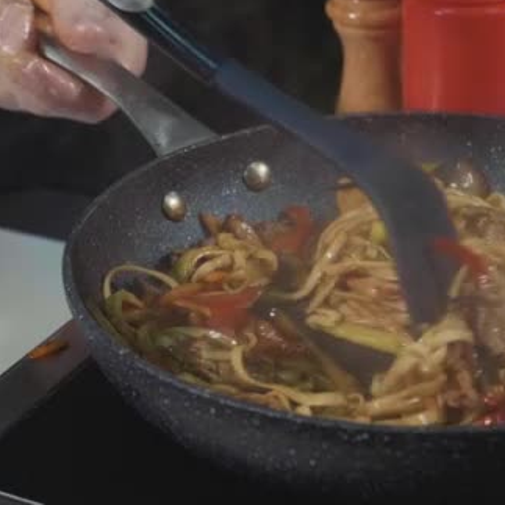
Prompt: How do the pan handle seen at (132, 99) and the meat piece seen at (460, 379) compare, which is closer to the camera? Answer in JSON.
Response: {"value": "meat piece"}

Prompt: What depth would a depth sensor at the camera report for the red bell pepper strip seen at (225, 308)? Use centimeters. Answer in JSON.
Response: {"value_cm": 64.8}

